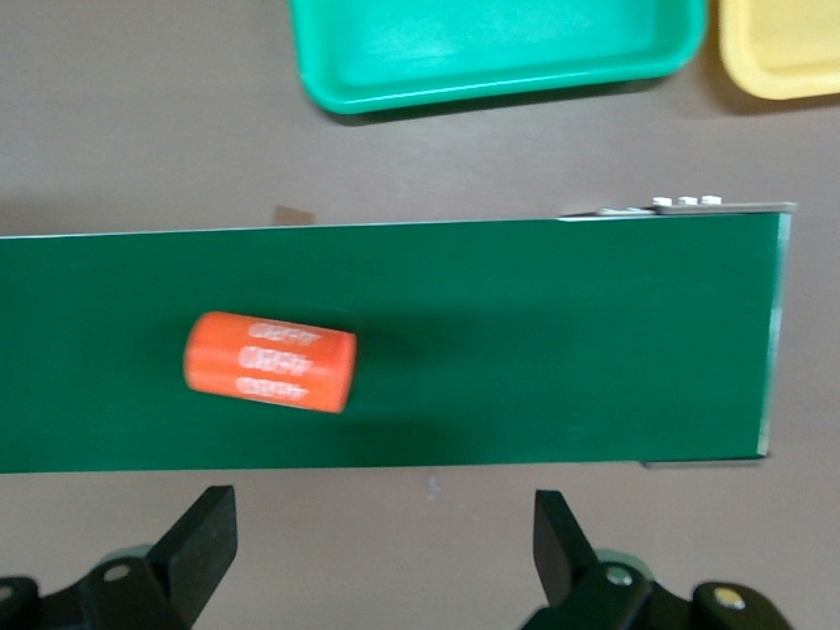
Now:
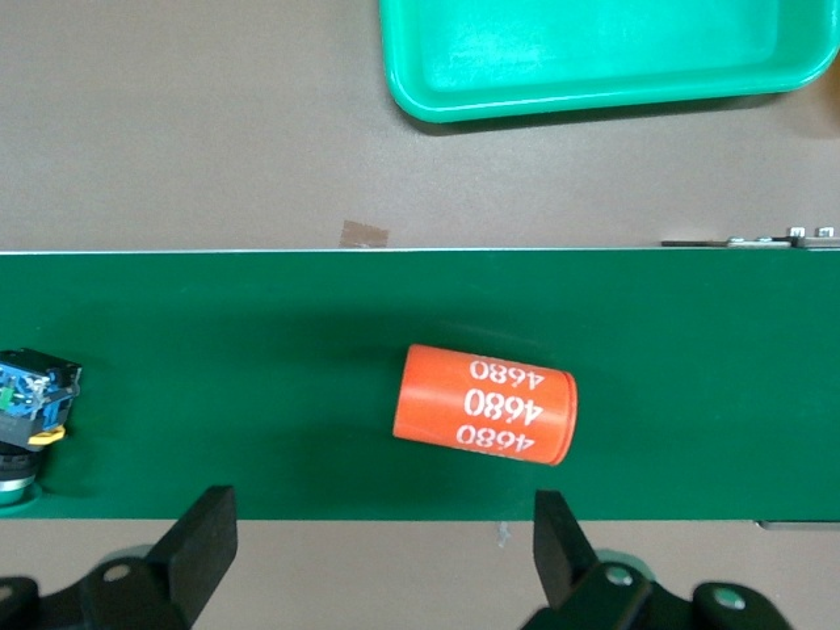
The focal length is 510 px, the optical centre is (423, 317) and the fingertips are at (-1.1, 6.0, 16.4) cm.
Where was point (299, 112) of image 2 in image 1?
[230, 108]
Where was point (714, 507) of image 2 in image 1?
[601, 450]
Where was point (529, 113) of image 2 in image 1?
[434, 102]
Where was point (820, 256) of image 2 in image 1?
[678, 222]
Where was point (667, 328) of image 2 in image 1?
[548, 290]
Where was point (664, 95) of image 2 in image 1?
[550, 83]
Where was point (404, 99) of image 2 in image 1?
[318, 93]
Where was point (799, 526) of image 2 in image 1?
[677, 465]
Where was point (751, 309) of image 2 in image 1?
[621, 271]
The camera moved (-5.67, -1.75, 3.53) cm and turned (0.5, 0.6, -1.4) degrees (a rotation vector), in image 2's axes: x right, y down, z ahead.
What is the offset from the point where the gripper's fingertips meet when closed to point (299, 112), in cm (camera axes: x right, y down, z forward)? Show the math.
Same point in image 1: (230, 108)
Lens distortion: small
Corrected for the turn = (230, 108) rotated by (-0.5, -0.6, 1.4) degrees = (230, 108)
Disparity in x = 230 - 299 = -69 px
Pixels from centre = 230 - 423 = -193 px
Depth = (focal length * move right - pixels from centre * move ahead) / disparity = (510 * (-5.67) - (-193) * 3.53) / (-69) = (-2891.7 - (-681.29)) / (-69) = -2210.41 / (-69) = 32.0 cm
Right of the camera = (x - centre x) * depth / focal length = (299 - 423) * 32.0 / 510 = -7.8 cm
Down from the camera = (y - centre y) * depth / focal length = (112 - 317) * 32.0 / 510 = -12.9 cm
Offset = (right, down, depth) - fingertips = (-7.8, -12.9, 32.0) - (-1.1, 6.0, 16.4) = (-6.7, -18.9, 15.6) cm
Is that point where the fingertips would close? no
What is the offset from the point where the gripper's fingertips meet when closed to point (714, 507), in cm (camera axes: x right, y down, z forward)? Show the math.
Same point in image 1: (601, 450)
Lens distortion: small
Corrected for the turn = (601, 450) rotated by (-0.5, -0.6, 1.4) degrees = (592, 459)
Disparity in x = 592 - 714 = -122 px
Pixels from centre = 592 - 423 = 169 px
Depth = (focal length * move right - pixels from centre * move ahead) / disparity = (510 * (-5.67) - 169 * 3.53) / (-122) = (-2891.7 - 596.57) / (-122) = -3488.27 / (-122) = 28.6 cm
Right of the camera ≈ 16.6 cm
Down from the camera ≈ 10.8 cm
Offset = (right, down, depth) - fingertips = (16.6, 10.8, 28.6) - (-1.1, 6.0, 16.4) = (17.7, 4.8, 12.2) cm
Is that point where the fingertips would close? no
